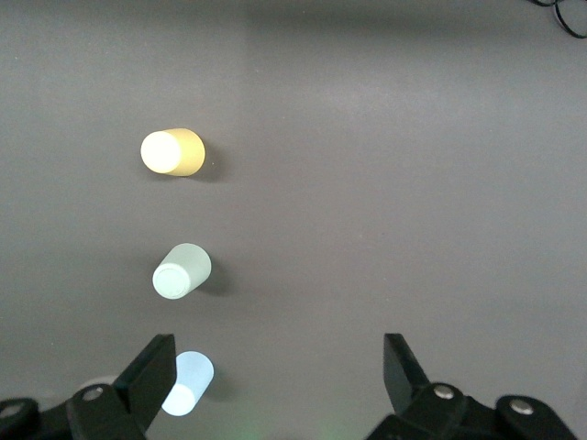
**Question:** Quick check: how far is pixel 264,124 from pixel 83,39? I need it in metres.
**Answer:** 0.304 m

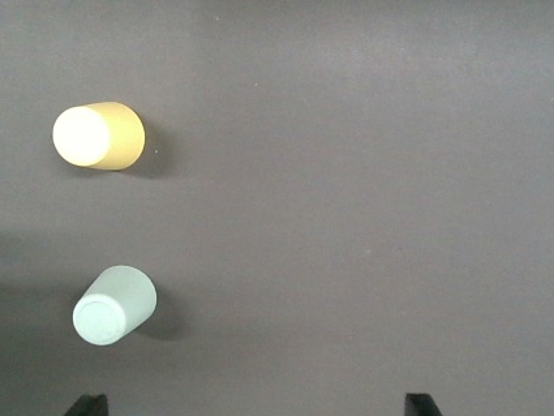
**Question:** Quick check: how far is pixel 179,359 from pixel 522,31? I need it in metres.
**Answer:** 0.541 m

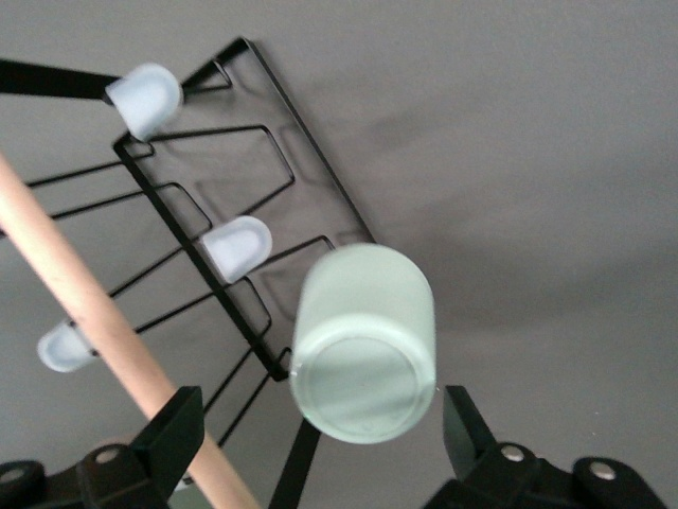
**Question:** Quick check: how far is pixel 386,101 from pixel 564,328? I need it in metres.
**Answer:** 0.212 m

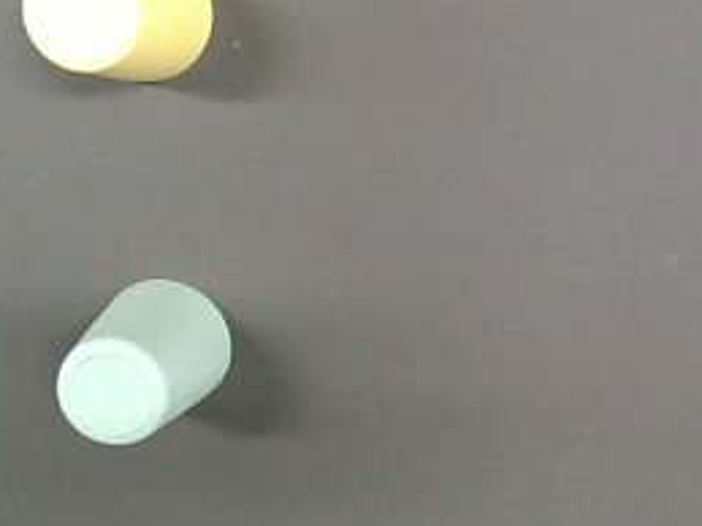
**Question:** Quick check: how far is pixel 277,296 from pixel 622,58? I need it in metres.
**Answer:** 0.235 m

